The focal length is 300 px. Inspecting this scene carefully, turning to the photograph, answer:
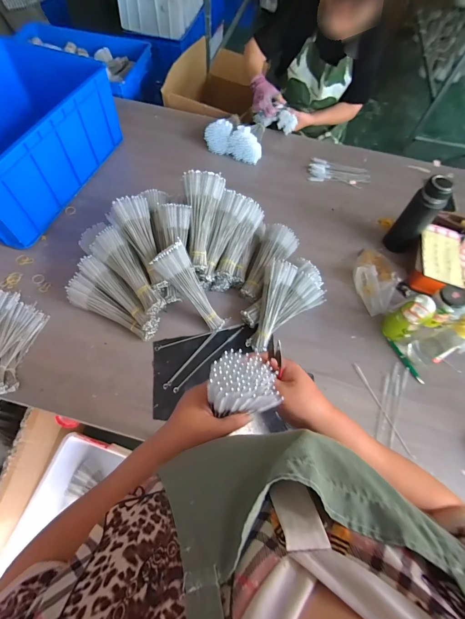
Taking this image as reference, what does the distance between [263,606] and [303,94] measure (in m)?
1.484

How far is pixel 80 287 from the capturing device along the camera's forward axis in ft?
2.511

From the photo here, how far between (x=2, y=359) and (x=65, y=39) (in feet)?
5.143

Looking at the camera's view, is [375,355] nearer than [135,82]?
Yes

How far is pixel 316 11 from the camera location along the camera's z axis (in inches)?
42.15

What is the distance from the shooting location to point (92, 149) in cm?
101.0

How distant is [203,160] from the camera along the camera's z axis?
3.687ft

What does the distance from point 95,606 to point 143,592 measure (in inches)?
1.23

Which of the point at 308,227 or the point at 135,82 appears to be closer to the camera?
the point at 308,227

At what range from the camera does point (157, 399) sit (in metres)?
0.720

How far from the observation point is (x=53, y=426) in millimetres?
1000

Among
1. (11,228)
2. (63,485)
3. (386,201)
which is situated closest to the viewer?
(11,228)

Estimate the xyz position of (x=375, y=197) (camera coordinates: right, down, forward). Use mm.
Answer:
(480, -377, 1025)

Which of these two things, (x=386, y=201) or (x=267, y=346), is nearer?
(x=267, y=346)

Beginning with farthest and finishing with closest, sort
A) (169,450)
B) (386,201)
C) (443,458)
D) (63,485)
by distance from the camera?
1. (63,485)
2. (386,201)
3. (443,458)
4. (169,450)

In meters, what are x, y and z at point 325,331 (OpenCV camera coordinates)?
(0.251, 0.061, 0.826)

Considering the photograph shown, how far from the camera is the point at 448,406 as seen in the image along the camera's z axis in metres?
0.760

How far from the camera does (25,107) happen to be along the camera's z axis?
3.514 ft

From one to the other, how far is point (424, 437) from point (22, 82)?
5.322 feet

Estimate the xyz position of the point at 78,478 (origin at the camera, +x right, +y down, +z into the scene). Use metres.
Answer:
(-0.593, 0.649, 1.170)

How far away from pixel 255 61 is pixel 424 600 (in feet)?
4.751

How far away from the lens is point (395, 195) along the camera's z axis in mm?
1002

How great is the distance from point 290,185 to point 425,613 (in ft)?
3.650
